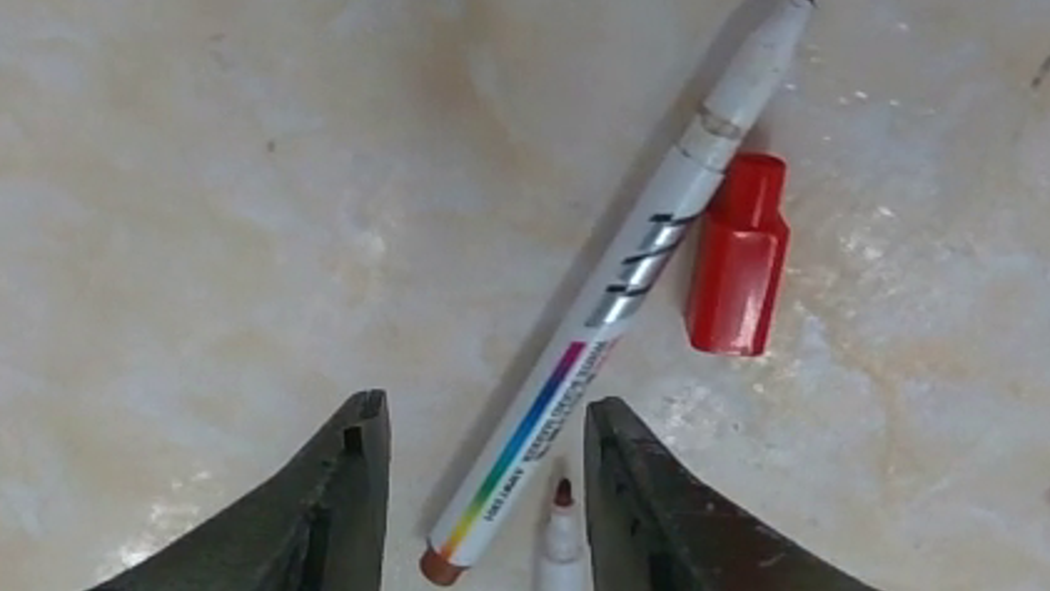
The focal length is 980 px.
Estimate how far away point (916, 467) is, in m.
0.189
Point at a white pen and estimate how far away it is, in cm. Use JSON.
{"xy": [684, 183], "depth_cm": 15.9}
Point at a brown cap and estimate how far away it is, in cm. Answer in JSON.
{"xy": [440, 572], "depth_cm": 19.5}
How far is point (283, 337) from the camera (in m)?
0.187
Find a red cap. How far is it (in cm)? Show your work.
Location: (746, 233)
Edges: (721, 352), (762, 154)
Span in pixels = sqrt((762 - 721)^2 + (352 - 154)^2) = 202 px
True span: about 3.4 cm
Distance from the camera = focal length * true span / span in pixels = 980 * 3.4 / 202 = 16.5 cm
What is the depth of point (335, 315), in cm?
18.4
